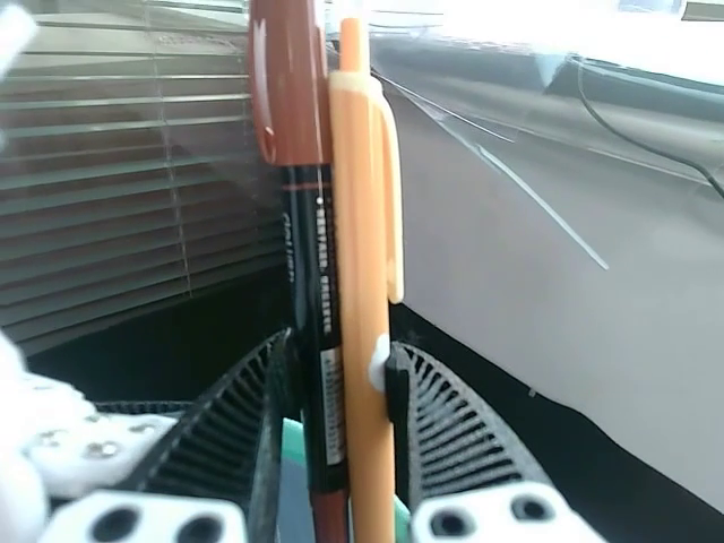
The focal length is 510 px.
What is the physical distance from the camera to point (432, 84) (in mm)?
360

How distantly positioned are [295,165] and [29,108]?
416 mm

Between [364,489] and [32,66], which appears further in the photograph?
[32,66]

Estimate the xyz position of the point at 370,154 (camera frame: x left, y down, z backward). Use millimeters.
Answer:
(-2, -24, -111)

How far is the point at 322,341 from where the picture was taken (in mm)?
120

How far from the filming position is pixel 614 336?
37.2 cm

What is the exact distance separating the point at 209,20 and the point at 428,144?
0.232 metres

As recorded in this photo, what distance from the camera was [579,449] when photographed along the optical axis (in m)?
0.425

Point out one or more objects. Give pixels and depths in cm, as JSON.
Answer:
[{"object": "brown pen", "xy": [303, 226], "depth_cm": 11.4}, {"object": "orange pen", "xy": [362, 226], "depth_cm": 11.4}]

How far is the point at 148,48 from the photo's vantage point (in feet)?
1.489

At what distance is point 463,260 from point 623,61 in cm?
21.0

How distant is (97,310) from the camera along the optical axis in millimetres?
540

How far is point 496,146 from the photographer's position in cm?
38.6

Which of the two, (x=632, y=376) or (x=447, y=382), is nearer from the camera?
(x=447, y=382)

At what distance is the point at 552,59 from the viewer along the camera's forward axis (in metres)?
0.313

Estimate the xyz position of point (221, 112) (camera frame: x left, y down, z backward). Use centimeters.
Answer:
(14.1, -15.5, -52.4)

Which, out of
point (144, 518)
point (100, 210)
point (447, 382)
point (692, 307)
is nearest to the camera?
point (144, 518)

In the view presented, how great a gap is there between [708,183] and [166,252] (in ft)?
1.591
